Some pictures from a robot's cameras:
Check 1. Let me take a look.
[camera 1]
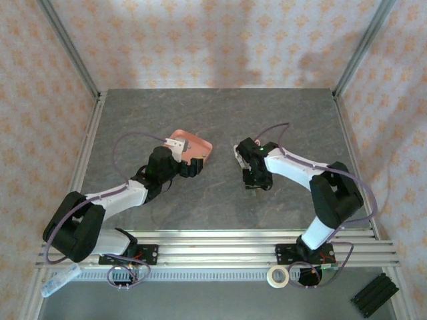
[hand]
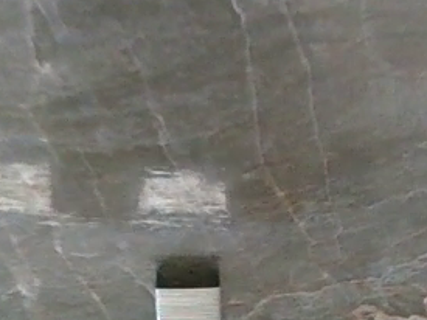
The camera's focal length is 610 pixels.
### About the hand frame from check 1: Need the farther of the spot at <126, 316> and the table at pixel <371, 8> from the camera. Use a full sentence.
Between the spot at <126, 316> and the table at pixel <371, 8>, the more distant from the lens is the spot at <126, 316>.

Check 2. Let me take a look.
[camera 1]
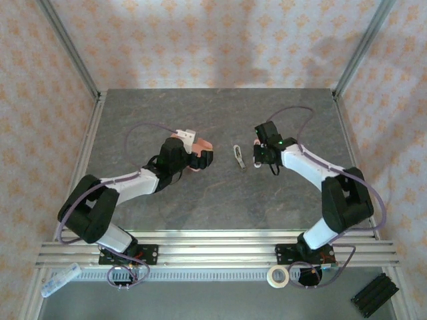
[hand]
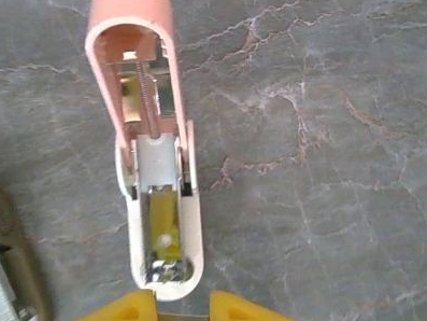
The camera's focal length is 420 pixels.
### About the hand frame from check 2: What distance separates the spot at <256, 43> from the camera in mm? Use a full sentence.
From the lens, the spot at <256, 43> is about 170 millimetres away.

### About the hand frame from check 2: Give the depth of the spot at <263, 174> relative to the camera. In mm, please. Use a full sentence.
The photo places the spot at <263, 174> at a depth of 168 millimetres.

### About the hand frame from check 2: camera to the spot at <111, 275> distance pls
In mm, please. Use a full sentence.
Measured from the camera, the spot at <111, 275> is 165 millimetres away.

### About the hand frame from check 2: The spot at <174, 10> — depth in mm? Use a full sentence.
The z-distance from the camera to the spot at <174, 10> is 169 millimetres.

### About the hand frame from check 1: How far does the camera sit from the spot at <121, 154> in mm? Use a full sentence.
The estimated depth of the spot at <121, 154> from the camera is 109 millimetres.

